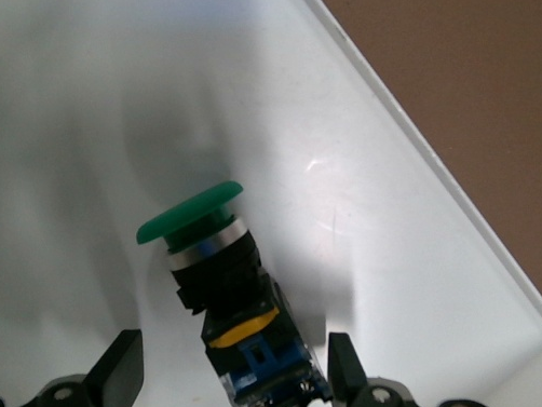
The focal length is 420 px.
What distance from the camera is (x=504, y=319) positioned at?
17.9 centimetres

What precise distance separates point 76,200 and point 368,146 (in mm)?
118

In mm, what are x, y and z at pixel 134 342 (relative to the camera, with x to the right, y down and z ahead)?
(-48, 49, 145)

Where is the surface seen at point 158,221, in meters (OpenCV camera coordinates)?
(-0.036, 0.006, 0.133)

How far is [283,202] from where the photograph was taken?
168 mm

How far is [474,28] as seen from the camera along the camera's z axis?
0.765ft

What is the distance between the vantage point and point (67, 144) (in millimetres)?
160

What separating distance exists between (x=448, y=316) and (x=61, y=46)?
7.48 inches

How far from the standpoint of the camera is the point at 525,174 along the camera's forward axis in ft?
0.799

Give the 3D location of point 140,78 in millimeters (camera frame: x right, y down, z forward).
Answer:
(-51, -49, 161)

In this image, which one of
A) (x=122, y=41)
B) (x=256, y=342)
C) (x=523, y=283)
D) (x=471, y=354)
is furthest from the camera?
(x=523, y=283)

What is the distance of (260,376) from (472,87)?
197 mm

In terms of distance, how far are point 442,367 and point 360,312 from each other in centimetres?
4.4

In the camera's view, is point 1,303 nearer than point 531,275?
Yes

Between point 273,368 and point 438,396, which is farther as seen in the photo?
point 438,396

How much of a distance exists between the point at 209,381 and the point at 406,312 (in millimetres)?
86

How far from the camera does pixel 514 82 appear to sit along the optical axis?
23.8cm

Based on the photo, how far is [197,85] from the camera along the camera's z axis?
162mm

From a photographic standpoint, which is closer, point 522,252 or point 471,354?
point 471,354

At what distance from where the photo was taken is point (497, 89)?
237 millimetres

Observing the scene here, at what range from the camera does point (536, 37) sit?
9.29 inches

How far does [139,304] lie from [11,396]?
0.064m

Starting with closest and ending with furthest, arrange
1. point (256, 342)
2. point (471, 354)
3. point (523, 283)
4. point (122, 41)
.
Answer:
1. point (256, 342)
2. point (122, 41)
3. point (471, 354)
4. point (523, 283)
